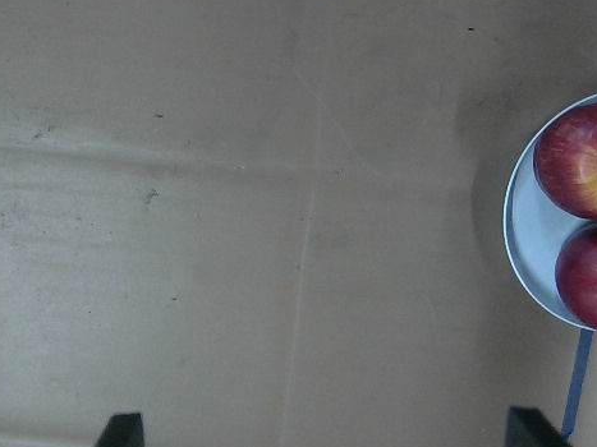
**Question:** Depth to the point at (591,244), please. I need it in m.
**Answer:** Looks like 0.43 m.

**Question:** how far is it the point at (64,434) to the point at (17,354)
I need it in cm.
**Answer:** Estimated: 8 cm.

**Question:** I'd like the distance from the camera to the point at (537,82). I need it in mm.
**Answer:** Somewhere near 446 mm.

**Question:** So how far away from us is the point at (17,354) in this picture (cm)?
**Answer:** Estimated at 47 cm.

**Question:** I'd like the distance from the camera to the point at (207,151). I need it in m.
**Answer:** The camera is 0.44 m from the point at (207,151).

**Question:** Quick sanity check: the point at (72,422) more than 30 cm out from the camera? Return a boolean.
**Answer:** True

